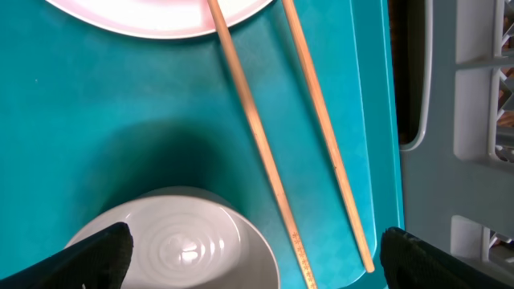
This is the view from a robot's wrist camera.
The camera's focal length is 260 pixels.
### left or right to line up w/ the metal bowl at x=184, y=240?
Hmm, left.

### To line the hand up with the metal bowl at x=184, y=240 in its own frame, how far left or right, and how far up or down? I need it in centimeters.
Move the gripper 4.8 cm left and 6.1 cm down.

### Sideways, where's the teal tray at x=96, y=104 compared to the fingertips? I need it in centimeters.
About 9.8 cm left, I think.

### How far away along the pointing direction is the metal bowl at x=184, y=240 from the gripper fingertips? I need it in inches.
The metal bowl at x=184, y=240: 2.3 in.

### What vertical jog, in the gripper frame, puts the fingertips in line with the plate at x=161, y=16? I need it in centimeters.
The up/down move of the end effector in its own frame that lines it up with the plate at x=161, y=16 is 7.3 cm up.

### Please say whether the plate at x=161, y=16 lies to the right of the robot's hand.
No.

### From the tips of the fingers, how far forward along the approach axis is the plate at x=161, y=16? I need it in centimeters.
That'd be 9.0 cm.

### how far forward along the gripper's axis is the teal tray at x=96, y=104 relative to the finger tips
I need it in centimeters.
8.2 cm or so.

